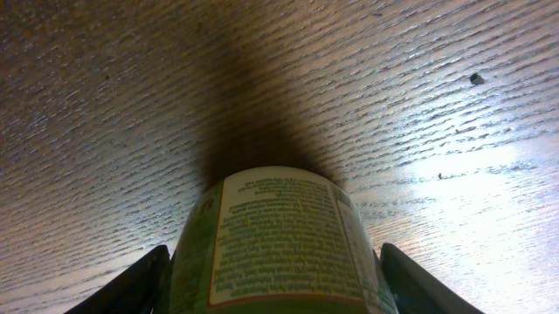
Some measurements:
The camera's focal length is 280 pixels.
The camera depth at the spot at pixel (251, 225) is 2.8 inches.
The spot at pixel (375, 87) sits 3.4 inches from the camera.
Taking depth into account, the spot at pixel (229, 265) and the spot at pixel (77, 125) are 2.8 inches apart.
The distance between the lens and the spot at pixel (231, 242) is 2.7 inches.
The distance separating the spot at pixel (251, 225) and the spot at pixel (375, 87) is roughly 2.1 inches.
Straight-line distance, the spot at pixel (231, 242) to the spot at pixel (527, 163): 4.2 inches.
As for the spot at pixel (229, 265) and the spot at pixel (77, 125), the farther away is the spot at pixel (77, 125).
The spot at pixel (527, 163) lies at roughly 3.9 inches from the camera.
